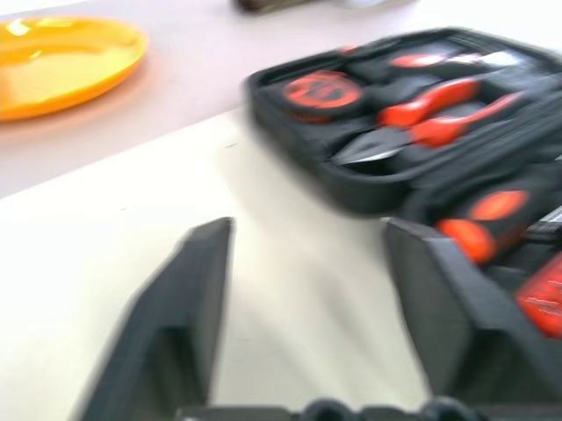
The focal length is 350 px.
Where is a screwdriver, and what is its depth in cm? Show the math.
Position in the image: (488, 223)
Opposite edges: (492, 186), (525, 232)
Apparent size = √((525 − 492)² + (232 − 186)²) = 57 px
Physical size ≈ 2.7 cm
Depth = focal length × physical size ÷ apparent size = 350 × 2.7 ÷ 57 = 16.6 cm
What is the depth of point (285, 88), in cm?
23.5
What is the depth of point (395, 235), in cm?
10.6
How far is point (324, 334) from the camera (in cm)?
13.8
